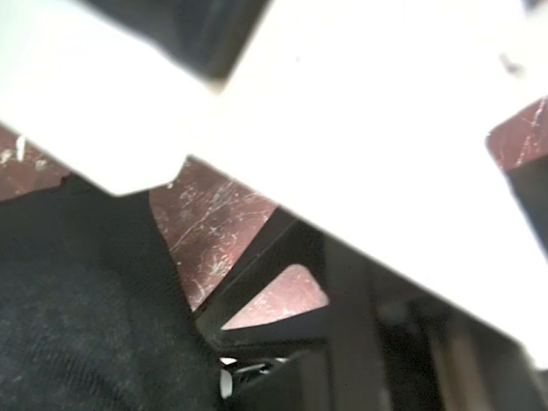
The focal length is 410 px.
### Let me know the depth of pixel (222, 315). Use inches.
Approximately 5.0 inches.

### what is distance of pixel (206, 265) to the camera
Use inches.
Maybe 8.0 inches.

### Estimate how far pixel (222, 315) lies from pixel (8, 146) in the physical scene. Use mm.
My estimate is 125 millimeters.

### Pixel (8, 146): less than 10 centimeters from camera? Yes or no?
No.

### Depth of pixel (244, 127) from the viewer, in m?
The depth is 0.050 meters.

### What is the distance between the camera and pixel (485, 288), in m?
It's 0.057 meters away.

